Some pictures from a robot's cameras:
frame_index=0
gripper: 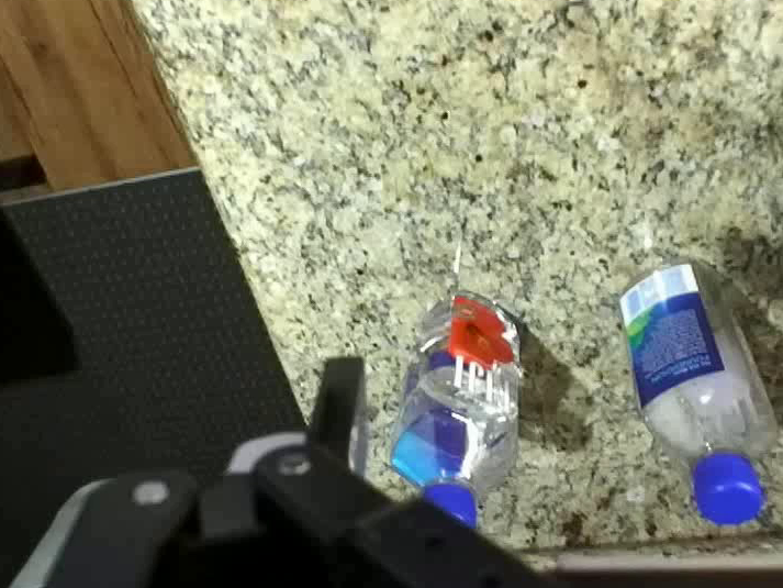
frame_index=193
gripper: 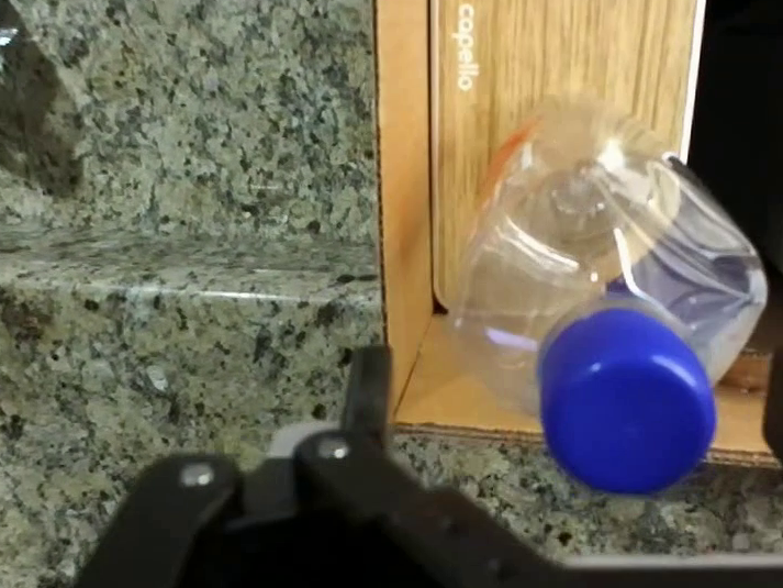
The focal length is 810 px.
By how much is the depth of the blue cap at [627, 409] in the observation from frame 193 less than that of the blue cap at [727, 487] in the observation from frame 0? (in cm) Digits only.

24

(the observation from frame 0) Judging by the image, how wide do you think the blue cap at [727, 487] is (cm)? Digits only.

3

